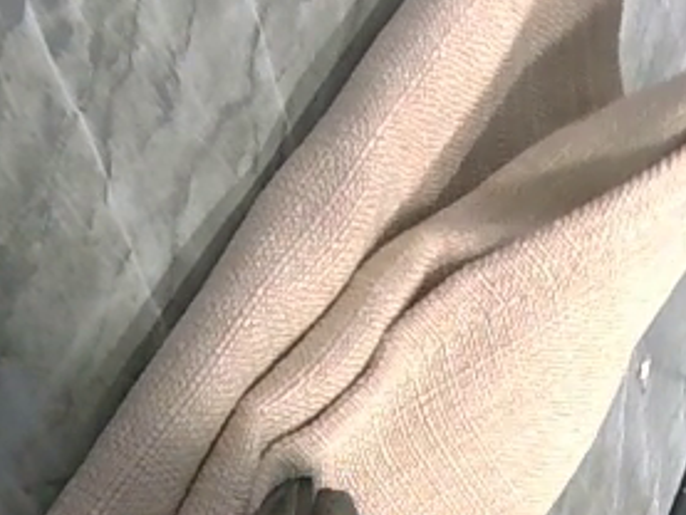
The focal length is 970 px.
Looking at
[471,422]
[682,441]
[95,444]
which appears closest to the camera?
[95,444]

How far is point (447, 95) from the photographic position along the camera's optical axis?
0.521 feet

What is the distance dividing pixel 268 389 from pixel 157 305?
0.064 ft

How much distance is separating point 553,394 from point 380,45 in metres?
0.06

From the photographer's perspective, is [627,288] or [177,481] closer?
[177,481]

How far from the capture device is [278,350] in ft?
0.45

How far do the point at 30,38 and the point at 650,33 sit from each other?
0.19 m

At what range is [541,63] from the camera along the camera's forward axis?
177mm

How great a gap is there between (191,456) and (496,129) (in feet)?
0.26

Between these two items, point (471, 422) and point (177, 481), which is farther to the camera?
point (471, 422)

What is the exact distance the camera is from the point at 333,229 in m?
0.14

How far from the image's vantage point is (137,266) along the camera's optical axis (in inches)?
5.02

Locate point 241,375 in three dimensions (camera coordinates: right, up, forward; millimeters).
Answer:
(-14, -16, 133)

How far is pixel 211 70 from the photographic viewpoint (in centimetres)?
13.5

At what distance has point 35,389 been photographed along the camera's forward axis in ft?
0.38

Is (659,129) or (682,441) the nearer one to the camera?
(659,129)

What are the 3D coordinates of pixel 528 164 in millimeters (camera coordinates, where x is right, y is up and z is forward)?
(31, 15, 165)

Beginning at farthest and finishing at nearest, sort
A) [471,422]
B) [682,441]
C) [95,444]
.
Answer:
[682,441] > [471,422] > [95,444]

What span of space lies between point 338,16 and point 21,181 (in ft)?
0.21

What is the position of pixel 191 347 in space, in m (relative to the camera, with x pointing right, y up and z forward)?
(-0.020, -0.012, 0.130)

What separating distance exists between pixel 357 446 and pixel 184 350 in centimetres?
3.3

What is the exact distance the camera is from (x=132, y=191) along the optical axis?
126mm

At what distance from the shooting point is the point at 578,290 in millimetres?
160
